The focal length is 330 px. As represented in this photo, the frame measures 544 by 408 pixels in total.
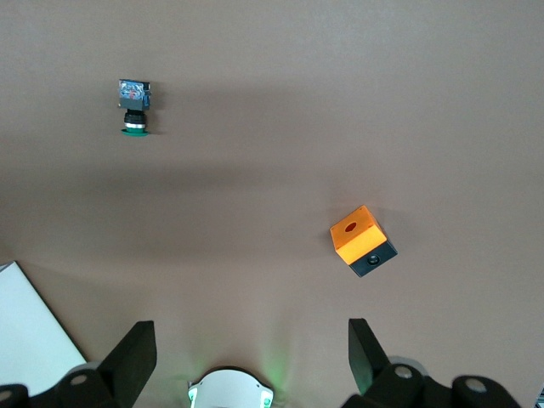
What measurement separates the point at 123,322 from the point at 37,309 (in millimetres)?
159

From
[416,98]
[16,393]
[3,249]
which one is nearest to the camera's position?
[16,393]

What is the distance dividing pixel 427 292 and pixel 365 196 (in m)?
0.241

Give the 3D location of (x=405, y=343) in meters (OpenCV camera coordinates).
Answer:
(0.271, 0.287, 0.676)

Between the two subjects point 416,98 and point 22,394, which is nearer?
point 22,394

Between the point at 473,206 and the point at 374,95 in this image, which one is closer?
the point at 374,95

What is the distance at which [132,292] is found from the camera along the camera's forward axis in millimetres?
643

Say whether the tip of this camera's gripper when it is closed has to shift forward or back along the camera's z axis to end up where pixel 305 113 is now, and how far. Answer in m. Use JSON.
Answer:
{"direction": "forward", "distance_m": 0.330}

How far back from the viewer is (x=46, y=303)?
65.9 centimetres

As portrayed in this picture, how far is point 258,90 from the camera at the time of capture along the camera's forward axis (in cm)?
48.2

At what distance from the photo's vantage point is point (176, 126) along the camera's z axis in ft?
1.664

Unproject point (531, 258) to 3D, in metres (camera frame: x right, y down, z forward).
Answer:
(0.462, 0.096, 0.584)

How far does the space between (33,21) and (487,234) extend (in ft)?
2.548

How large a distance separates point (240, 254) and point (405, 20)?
444 millimetres

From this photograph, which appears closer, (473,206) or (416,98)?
(416,98)

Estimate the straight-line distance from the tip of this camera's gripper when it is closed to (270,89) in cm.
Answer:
39.2

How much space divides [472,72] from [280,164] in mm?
306

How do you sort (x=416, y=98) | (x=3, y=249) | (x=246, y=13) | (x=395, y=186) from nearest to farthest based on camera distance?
1. (x=246, y=13)
2. (x=416, y=98)
3. (x=395, y=186)
4. (x=3, y=249)

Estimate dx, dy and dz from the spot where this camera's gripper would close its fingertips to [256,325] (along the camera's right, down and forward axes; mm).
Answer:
(-25, 183, 503)

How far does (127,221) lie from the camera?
0.578m

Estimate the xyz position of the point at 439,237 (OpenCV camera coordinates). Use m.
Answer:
(0.290, 0.056, 0.572)

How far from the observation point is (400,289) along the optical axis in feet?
2.034

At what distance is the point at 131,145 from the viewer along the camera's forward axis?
52.2cm

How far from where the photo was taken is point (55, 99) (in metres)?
0.497

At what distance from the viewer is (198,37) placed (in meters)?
0.456

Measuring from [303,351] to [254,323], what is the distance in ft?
0.417

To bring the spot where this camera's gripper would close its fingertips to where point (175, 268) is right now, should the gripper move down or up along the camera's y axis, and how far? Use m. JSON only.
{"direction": "down", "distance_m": 0.058}
